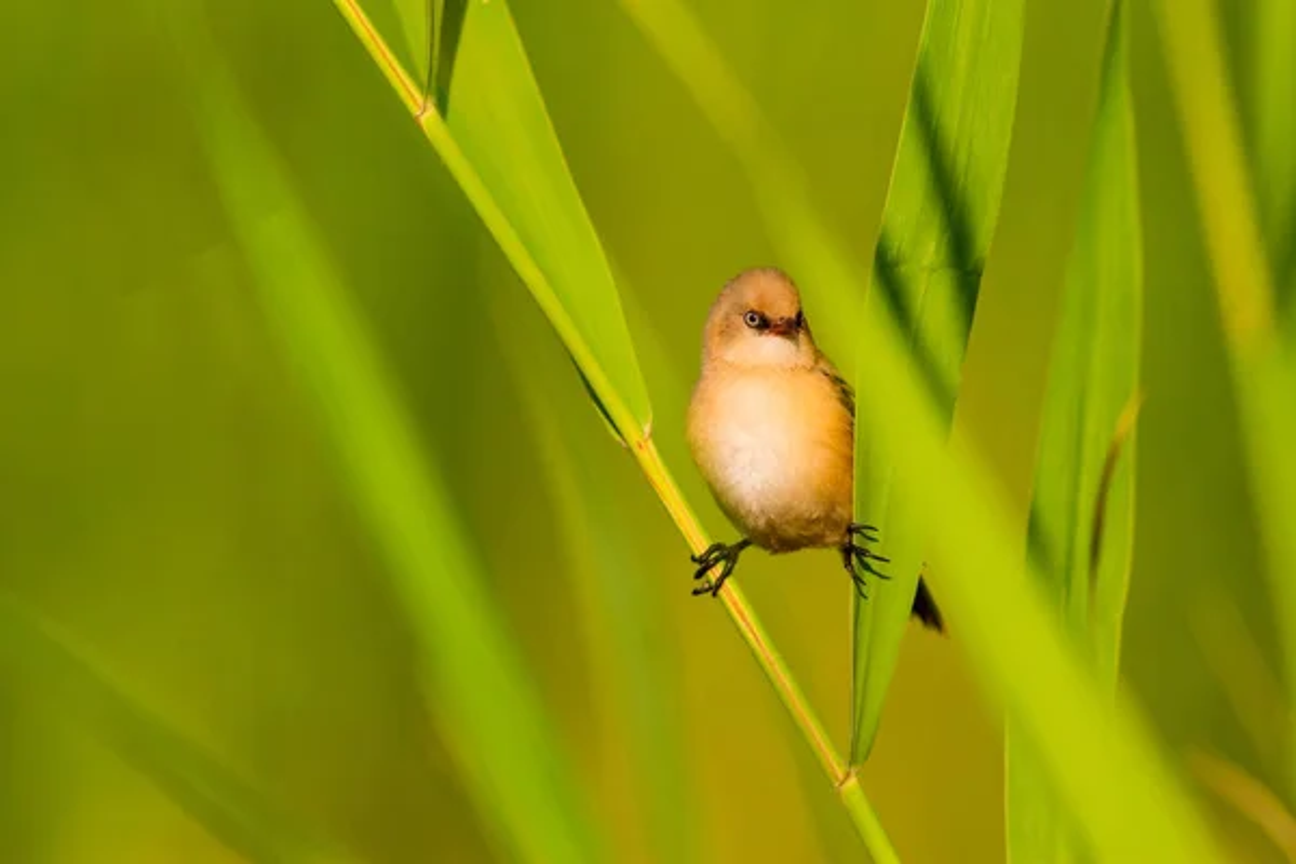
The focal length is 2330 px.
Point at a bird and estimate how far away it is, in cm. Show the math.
Pixel: (778, 437)
Edge pixels: (731, 281), (860, 592)
Size in pixels = √((860 − 731)² + (592 − 281)²) = 337 px
True size ≈ 9.0 cm
Distance = focal length × true size ÷ size in pixels = 2330 × 9.0 ÷ 337 = 62.2 cm
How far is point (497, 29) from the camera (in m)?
0.47
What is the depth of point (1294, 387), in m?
0.43
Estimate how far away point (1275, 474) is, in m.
0.43
